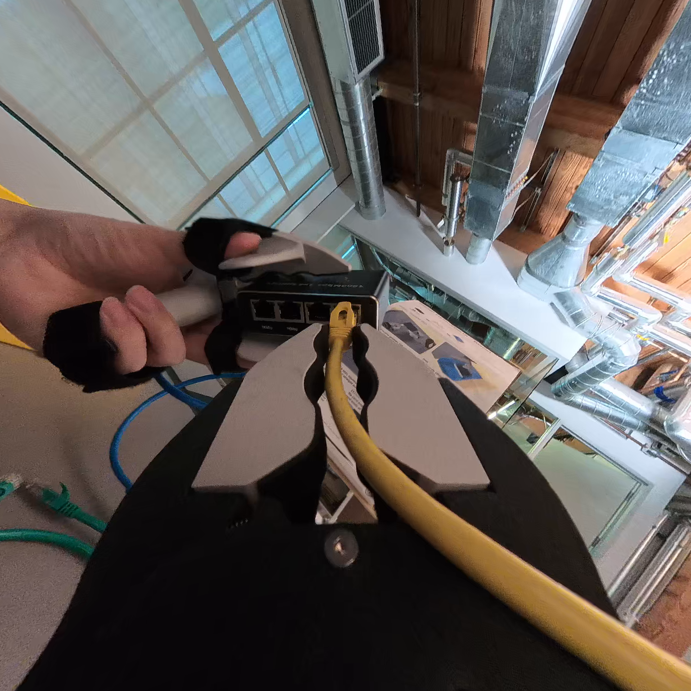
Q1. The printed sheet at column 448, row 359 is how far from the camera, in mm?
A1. That's 550mm.

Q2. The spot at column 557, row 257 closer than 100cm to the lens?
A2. no

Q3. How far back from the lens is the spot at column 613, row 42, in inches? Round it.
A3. About 67in from the camera.

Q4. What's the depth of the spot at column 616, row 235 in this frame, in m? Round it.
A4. The camera is 2.48m from the spot at column 616, row 235.

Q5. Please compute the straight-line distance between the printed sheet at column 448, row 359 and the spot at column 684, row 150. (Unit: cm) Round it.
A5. Roughly 194cm in a straight line.

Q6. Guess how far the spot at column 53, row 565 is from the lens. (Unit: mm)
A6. It's roughly 194mm from the lens.

